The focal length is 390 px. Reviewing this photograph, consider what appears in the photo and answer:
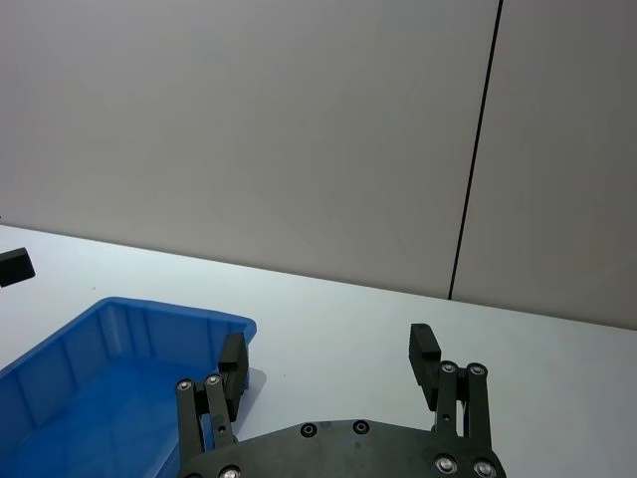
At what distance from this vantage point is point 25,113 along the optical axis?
2.179ft

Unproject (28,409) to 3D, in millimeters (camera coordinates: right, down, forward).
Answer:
(-250, 148, 337)

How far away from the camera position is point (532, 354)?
1.509 ft

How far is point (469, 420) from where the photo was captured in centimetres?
12.5

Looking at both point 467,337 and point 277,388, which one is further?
point 467,337

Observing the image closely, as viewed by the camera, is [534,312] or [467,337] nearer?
[467,337]

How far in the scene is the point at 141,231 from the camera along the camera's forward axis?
690 mm

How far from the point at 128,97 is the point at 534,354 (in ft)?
2.18

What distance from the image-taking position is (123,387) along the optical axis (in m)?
0.39

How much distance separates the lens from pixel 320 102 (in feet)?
1.72

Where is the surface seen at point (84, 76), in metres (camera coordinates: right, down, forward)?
(-0.363, -0.255, 0.605)

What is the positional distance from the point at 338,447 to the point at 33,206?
0.86 meters

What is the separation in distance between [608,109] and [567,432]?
13.25 inches

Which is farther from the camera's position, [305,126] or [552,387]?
[305,126]

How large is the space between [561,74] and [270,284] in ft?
1.49

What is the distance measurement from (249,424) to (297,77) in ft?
1.39

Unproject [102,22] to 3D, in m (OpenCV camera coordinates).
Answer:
(-0.313, -0.316, 0.565)

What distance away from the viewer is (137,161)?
2.087 ft

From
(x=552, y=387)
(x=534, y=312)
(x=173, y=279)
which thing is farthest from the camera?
(x=173, y=279)

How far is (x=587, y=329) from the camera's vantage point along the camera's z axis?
19.76 inches

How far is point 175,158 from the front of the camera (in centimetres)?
61.4

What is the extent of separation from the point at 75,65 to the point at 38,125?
14.3cm

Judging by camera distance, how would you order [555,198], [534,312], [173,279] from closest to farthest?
[555,198]
[534,312]
[173,279]
